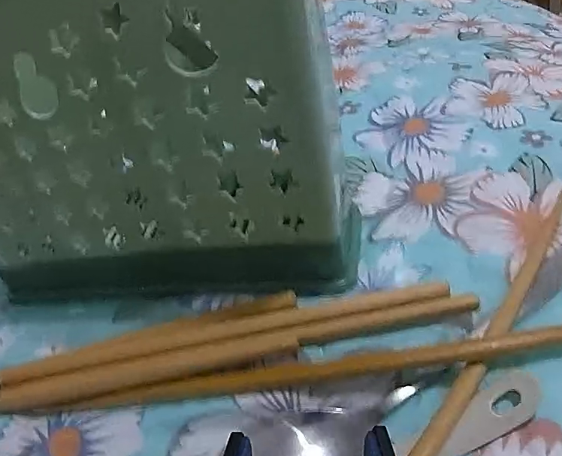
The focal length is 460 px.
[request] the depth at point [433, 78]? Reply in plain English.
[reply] 30 centimeters from the camera.
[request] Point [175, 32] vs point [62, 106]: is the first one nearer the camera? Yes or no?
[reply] Yes.
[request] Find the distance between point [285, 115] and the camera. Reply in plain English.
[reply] The depth is 14 centimeters.
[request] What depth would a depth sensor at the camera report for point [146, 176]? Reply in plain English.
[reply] Depth: 16 centimeters.
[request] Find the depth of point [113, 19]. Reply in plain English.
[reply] Maybe 12 centimeters.
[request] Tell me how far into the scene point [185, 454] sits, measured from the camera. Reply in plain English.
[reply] 13 centimeters, roughly.
